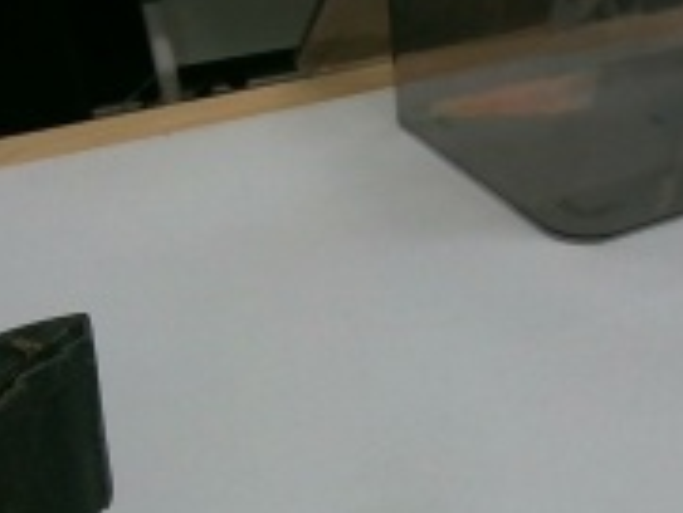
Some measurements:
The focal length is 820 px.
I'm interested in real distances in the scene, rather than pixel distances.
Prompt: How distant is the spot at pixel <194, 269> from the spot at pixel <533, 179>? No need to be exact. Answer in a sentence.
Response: The straight-line distance between the spot at pixel <533, 179> and the spot at pixel <194, 269> is 5 inches.

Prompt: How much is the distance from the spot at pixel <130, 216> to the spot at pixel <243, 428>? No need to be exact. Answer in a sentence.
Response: Going straight from the spot at pixel <130, 216> to the spot at pixel <243, 428> covers 6 inches.

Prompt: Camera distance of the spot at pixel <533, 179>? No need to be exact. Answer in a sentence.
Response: The camera sees the spot at pixel <533, 179> at a depth of 13 inches.

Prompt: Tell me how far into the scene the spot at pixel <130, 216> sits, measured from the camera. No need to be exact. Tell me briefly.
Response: The depth of the spot at pixel <130, 216> is 14 inches.

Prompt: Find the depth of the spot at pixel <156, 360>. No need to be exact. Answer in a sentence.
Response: Looking through the camera, the spot at pixel <156, 360> is about 11 inches away.

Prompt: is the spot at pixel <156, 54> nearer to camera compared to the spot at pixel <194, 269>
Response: No

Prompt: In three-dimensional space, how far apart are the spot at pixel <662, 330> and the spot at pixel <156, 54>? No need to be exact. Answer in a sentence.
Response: The spot at pixel <662, 330> and the spot at pixel <156, 54> sit about 64 inches from each other.

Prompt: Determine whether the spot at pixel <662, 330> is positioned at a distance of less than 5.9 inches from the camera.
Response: No

